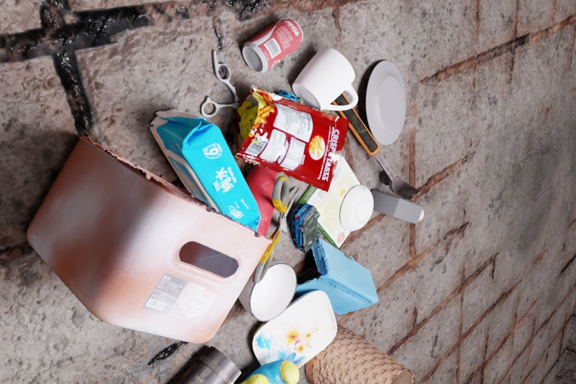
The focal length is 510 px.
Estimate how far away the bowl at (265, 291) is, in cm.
94.4
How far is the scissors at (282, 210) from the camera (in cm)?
88.6
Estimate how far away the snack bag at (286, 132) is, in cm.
85.3
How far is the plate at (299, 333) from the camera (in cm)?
106.6
